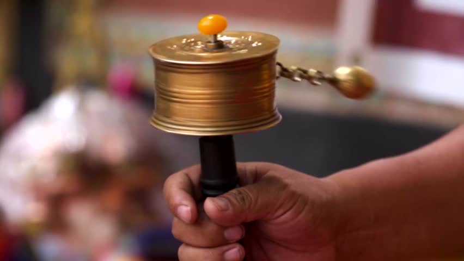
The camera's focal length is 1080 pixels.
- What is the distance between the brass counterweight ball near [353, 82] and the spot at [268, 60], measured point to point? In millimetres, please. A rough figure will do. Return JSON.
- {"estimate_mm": 61}
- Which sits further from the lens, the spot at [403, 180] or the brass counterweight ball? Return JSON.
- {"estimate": "spot at [403, 180]"}
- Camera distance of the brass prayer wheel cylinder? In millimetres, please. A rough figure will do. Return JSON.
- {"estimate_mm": 602}
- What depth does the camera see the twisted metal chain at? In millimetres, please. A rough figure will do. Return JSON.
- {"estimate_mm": 649}
